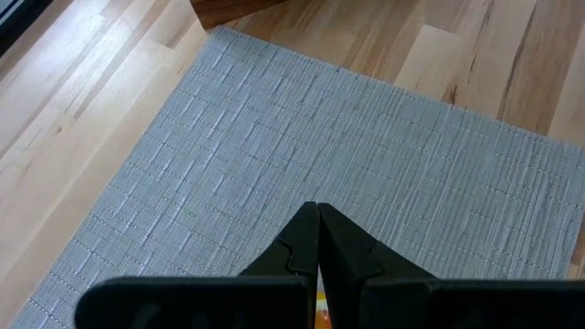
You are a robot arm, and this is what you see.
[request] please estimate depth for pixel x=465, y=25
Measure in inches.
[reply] 11 in.
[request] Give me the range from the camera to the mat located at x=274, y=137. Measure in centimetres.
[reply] 27 cm.
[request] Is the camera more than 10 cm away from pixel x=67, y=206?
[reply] Yes.
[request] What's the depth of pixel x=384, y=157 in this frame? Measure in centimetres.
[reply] 25 cm.
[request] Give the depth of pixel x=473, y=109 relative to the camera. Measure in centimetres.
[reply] 26 cm.
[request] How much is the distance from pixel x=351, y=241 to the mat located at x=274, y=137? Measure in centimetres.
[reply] 20 cm.
